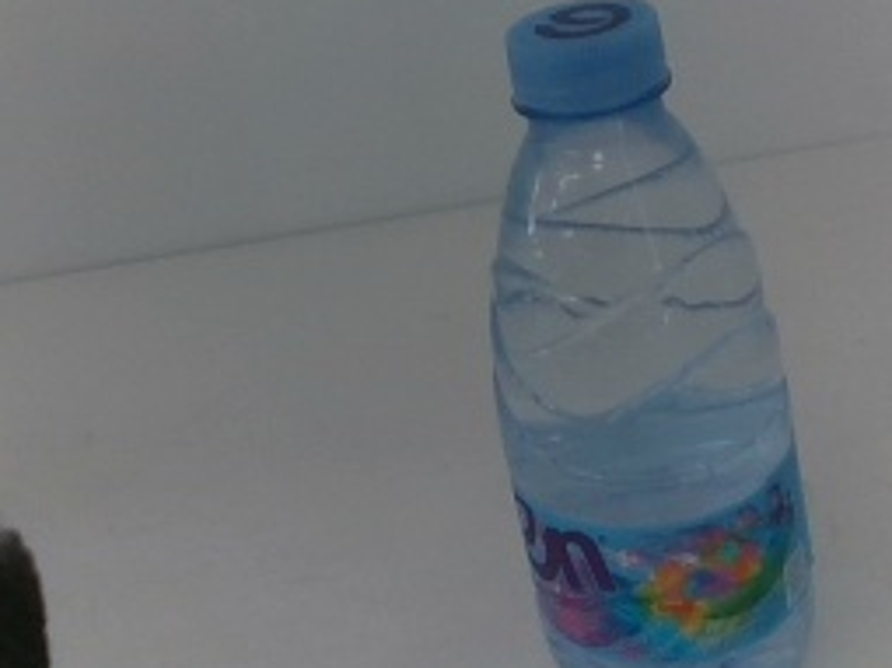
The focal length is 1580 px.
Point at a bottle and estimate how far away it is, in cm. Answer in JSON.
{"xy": [634, 334], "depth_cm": 32.9}
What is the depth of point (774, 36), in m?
0.631
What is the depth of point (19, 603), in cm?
10.9
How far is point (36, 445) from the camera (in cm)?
54.4
